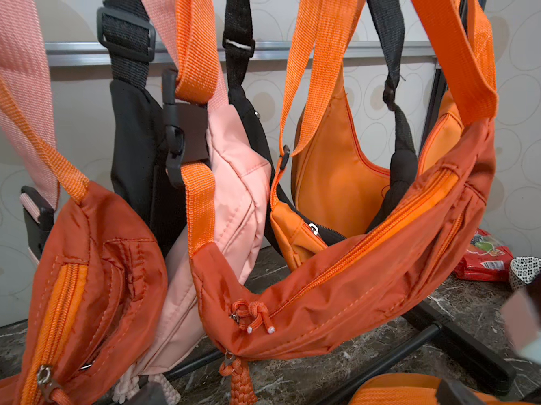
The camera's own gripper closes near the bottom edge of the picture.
Depth reading at the bag at 100,277 in m?
0.191 m
Determine the lateral and vertical displacement of the end effector required to align it with the pink strap at 5,21 in the gripper frame. Measure in m.
left: 0.168 m and up: 0.124 m
From the jaws, how far left or right is the bag at 100,277 in m?
left: 0.141 m
Distance of the pink strap at 5,21 from the lens in m?
0.154 m
